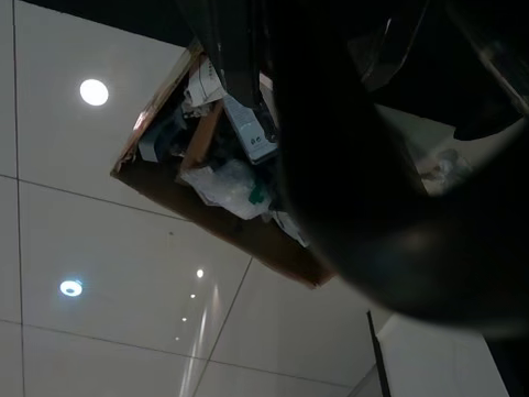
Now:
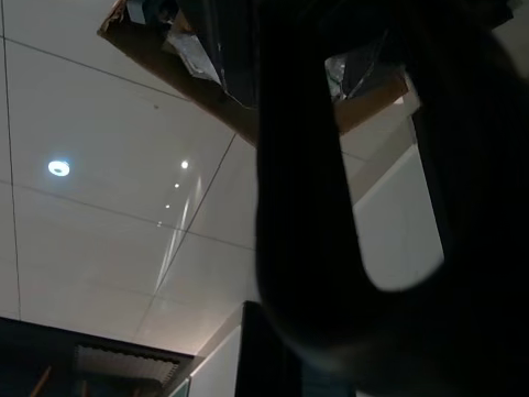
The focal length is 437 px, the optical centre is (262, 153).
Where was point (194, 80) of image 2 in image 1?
[208, 209]
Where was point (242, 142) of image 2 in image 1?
[260, 265]
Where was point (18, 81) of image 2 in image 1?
[29, 219]
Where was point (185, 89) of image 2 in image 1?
[200, 220]
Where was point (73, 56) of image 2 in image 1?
[85, 191]
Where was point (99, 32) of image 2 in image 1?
[112, 173]
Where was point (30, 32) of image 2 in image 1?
[42, 171]
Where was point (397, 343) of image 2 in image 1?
on the gripper
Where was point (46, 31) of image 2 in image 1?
[59, 169]
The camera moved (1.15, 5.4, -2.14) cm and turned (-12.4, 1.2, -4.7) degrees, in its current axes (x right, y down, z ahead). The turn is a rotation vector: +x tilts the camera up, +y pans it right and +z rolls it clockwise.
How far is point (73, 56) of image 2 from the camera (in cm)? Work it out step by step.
Same point in image 1: (85, 191)
Lens distortion: small
Without the rotation = (85, 191) rotated by (12.4, -1.2, 4.7) degrees = (74, 81)
Parallax in y = 81 - 56 = 25 px
Pixels from centre = 81 - 153 = -72 px
Depth = (focal length * move down - pixels from centre * move ahead) / parallax = (437 * 5.4 - (-72) * (-2.14)) / 25 = (2359.8 - 154.08) / 25 = 2205.72 / 25 = 88.2 cm
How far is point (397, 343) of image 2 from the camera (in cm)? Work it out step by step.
Same point in image 1: it moves with the camera, so can't triangulate
Estimated depth: about 4.4 cm
